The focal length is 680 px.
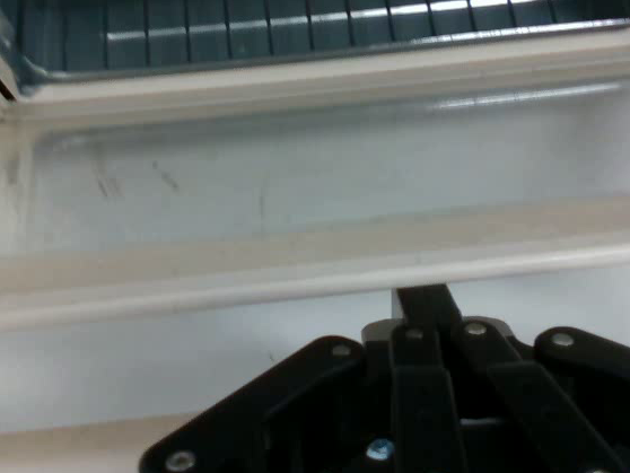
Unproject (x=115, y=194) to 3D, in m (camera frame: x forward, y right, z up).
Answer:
(0.400, -0.117, 0.025)

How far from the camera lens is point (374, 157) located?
0.40 m

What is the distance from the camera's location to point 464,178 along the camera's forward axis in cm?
39.7

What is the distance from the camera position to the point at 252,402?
0.409 ft

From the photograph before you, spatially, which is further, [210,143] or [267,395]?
[210,143]

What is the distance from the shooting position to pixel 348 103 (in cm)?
41.6

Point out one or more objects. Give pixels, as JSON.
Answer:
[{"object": "handle", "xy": [226, 278]}, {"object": "wire rack", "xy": [282, 19]}, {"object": "door glass", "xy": [282, 186]}]

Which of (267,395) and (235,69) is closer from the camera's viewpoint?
(267,395)

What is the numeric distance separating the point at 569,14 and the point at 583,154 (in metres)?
0.10

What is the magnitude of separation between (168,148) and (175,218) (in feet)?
0.15

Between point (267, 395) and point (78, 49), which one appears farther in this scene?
point (78, 49)

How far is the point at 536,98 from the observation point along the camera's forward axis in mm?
415

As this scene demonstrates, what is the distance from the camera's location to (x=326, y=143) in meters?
0.41

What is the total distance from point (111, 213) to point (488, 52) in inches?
9.73

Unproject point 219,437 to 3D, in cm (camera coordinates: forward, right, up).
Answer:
(11.4, -1.6, -3.4)

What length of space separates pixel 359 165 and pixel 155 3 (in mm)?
179

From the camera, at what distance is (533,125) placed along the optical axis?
409mm

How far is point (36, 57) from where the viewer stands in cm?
42.0
